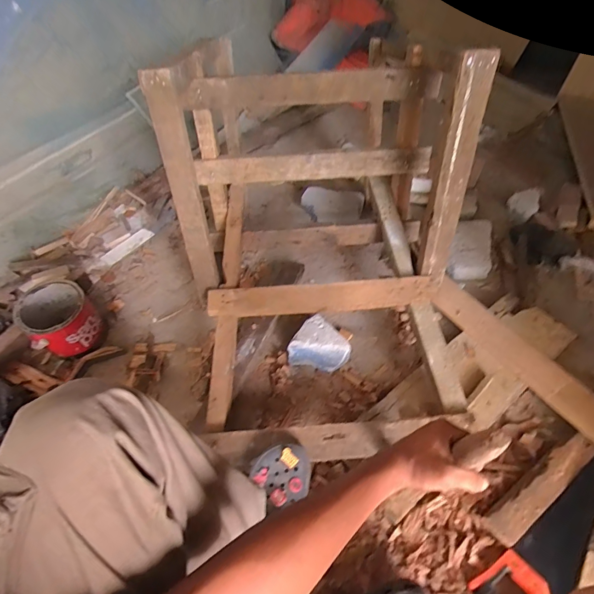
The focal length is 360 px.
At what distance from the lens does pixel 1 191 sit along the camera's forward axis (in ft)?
3.616

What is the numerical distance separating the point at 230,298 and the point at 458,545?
2.153 ft

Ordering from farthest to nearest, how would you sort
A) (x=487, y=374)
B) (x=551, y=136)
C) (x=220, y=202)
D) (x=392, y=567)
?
(x=551, y=136), (x=220, y=202), (x=487, y=374), (x=392, y=567)

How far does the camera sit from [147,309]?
1028 millimetres

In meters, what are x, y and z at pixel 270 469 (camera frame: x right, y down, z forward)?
(-0.046, 0.300, 0.622)

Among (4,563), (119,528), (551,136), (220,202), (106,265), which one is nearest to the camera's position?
(4,563)

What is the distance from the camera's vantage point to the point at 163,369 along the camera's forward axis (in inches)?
35.63

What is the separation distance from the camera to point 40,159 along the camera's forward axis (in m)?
1.187

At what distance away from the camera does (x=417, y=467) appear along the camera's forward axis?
407mm

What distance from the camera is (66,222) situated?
1170 mm

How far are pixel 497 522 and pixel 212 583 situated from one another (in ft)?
2.000

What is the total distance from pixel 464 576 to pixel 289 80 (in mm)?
1007

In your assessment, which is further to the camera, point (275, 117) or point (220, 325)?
point (275, 117)

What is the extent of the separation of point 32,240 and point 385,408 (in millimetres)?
1143

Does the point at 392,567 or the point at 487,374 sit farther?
the point at 487,374

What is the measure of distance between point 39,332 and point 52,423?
26.44 inches

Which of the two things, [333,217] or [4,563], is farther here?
[333,217]

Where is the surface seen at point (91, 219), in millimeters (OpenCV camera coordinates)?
(-701, -263, 1219)

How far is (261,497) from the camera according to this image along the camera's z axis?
0.517 meters

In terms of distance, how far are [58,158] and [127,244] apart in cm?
40.0

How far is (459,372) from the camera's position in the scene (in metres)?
0.857

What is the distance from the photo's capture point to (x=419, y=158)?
0.857 meters

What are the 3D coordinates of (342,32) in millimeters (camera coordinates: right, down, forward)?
(245, -1412, 1910)
